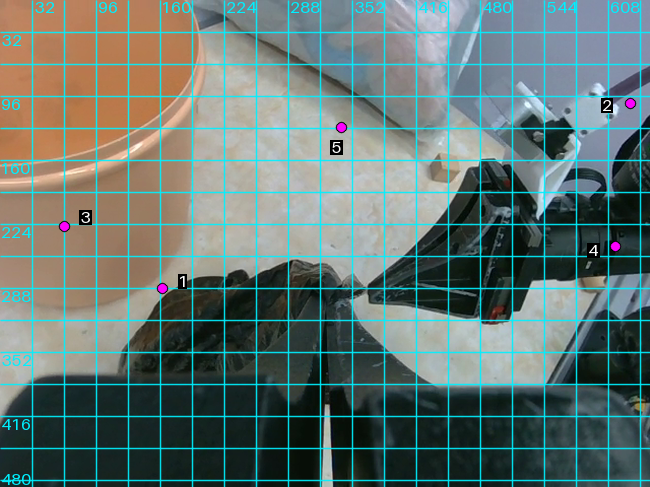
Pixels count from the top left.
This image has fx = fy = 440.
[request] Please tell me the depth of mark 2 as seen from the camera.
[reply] The depth is 62.0 centimetres.
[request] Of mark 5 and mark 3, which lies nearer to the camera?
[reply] Mark 3, I think.
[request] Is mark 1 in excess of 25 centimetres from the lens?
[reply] Yep.
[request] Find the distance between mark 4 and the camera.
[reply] The camera is 27.4 centimetres from mark 4.
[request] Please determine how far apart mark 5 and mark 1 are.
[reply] approx 34.9 centimetres
